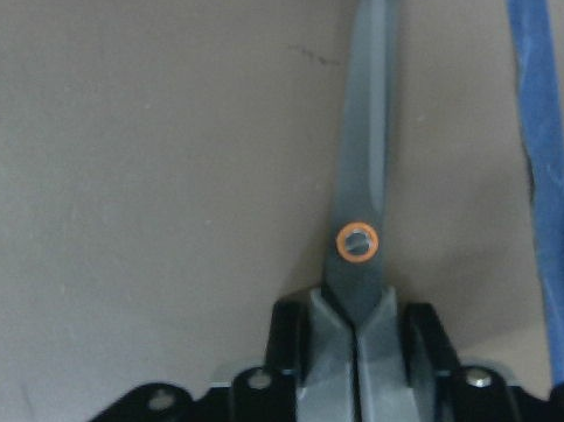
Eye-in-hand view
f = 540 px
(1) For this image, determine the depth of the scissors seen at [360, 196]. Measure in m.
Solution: Around 0.150 m
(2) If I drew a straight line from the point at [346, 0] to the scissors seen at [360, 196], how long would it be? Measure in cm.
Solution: Around 5.3 cm
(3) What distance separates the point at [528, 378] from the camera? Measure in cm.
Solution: Around 16.8 cm
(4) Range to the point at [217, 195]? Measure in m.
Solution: Around 0.154 m
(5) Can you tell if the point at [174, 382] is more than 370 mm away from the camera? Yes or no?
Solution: No
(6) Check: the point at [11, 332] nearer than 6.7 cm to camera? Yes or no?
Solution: No
